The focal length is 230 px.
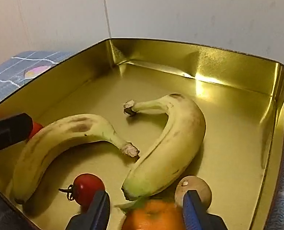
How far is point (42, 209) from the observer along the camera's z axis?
16.5 centimetres

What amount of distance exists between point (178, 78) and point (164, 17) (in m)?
0.14

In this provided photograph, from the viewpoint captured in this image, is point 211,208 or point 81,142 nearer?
point 211,208

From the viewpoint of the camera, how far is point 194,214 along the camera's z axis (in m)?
0.09

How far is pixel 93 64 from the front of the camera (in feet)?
1.15

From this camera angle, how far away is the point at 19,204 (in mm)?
158

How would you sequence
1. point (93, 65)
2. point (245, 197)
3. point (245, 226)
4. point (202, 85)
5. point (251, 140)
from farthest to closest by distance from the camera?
1. point (93, 65)
2. point (202, 85)
3. point (251, 140)
4. point (245, 197)
5. point (245, 226)

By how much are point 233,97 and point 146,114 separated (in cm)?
11.3

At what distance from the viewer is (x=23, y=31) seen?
65.6 cm

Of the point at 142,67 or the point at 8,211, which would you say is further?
the point at 142,67

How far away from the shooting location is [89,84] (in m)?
0.34

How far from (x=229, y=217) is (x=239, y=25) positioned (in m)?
0.29

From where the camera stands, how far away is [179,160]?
163mm

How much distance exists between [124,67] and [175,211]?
28.7 cm

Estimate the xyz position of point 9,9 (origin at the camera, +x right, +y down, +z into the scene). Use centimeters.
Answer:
(-47.2, -39.0, 63.9)

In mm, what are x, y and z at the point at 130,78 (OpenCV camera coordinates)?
(-17, -55, 334)

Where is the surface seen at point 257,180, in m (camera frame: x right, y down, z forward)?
(0.095, 0.053, 0.163)

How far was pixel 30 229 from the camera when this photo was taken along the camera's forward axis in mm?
147

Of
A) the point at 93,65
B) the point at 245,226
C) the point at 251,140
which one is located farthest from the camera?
the point at 93,65

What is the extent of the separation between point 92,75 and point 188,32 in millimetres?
179

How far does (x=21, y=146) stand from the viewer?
23.2cm

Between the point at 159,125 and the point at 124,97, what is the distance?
0.08 metres

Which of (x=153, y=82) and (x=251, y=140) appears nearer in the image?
(x=251, y=140)
